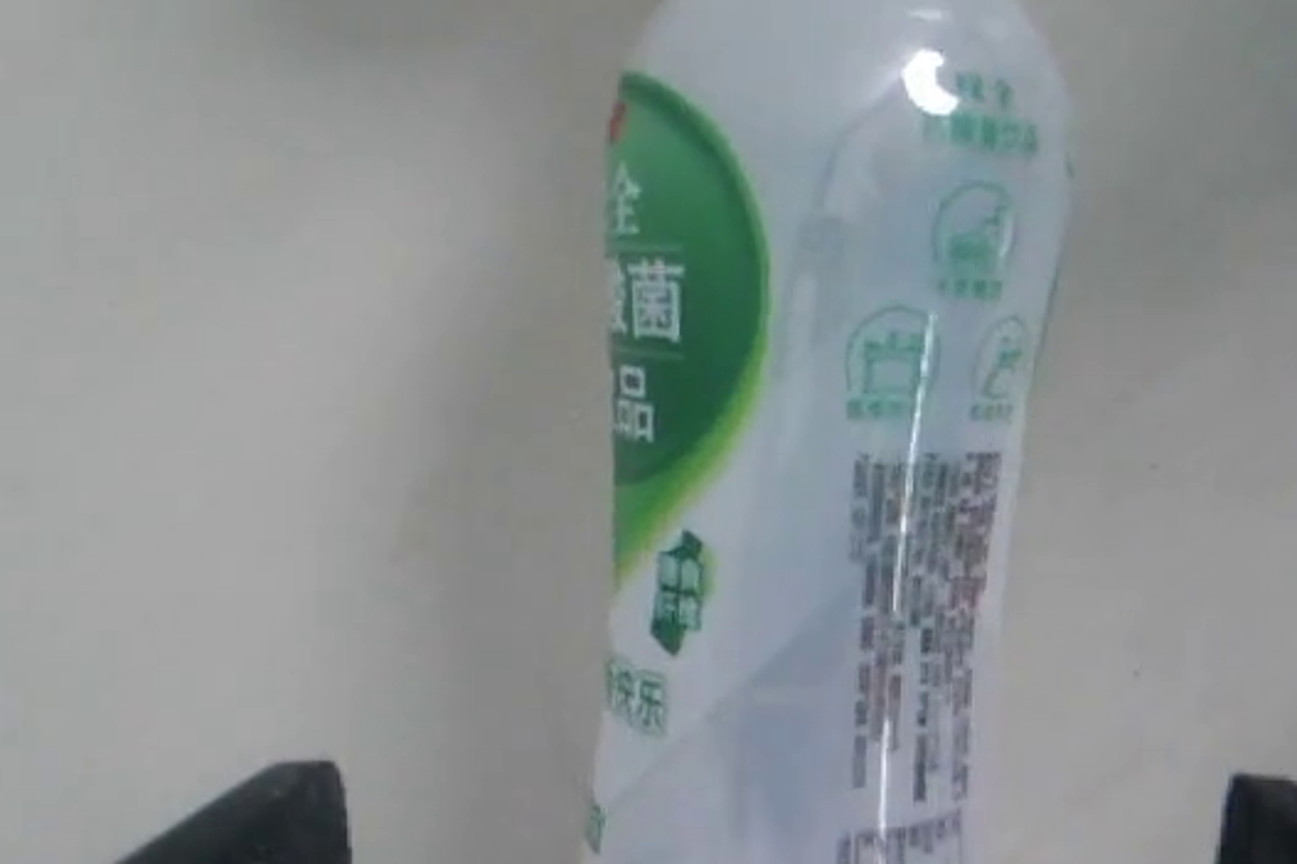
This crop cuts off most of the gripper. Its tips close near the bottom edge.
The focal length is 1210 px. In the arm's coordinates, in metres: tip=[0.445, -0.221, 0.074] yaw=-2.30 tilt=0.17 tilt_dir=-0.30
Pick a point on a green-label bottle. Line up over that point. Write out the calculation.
Green-label bottle: pixel (810, 567)
Going straight down, the gripper lands at: (814, 740)
Error right in the picture ≈ 0.000 m
Error up in the picture ≈ 0.021 m
Picture right, in the arm's axes = (cos(yaw), sin(yaw)) = (cos(-2.30), sin(-2.30)) = (-0.666, -0.746)
Picture up, in the arm's axes = (-sin(yaw), cos(yaw)) = (0.746, -0.666)
Move = error right · picture right + error up · picture up = 0.000 · (-0.666, -0.746) + 0.021 · (0.746, -0.666) = (0.016, -0.014) m
New position = tip + move = (0.445, -0.221) + (0.016, -0.014) = (0.461, -0.235) m
Length of the move = √(0.016² + (-0.014)²) = 0.021 m
Lined up already (within 0.02 m)? 0.021 ≥ 0.02, so no
